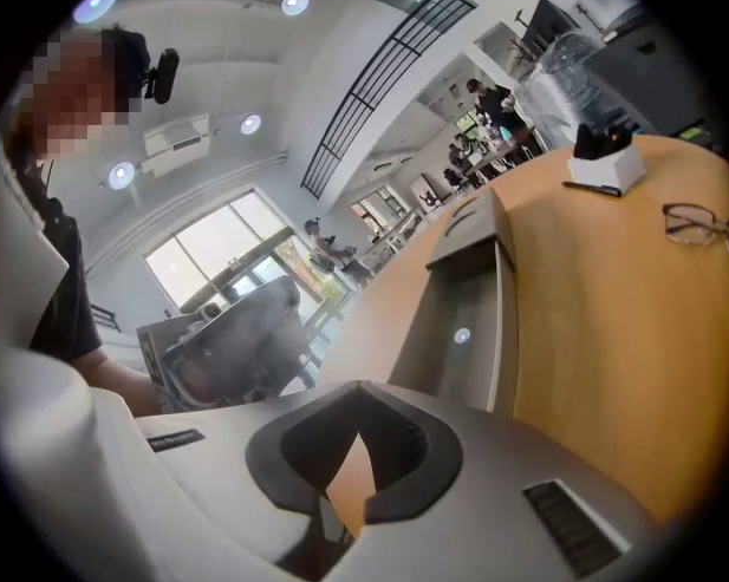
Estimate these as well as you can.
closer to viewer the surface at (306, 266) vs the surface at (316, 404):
the surface at (316, 404)
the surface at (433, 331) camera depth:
0.8 ft
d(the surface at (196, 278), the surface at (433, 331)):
16.9 ft
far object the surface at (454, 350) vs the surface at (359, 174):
the surface at (359, 174)
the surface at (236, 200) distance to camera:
14.2 ft
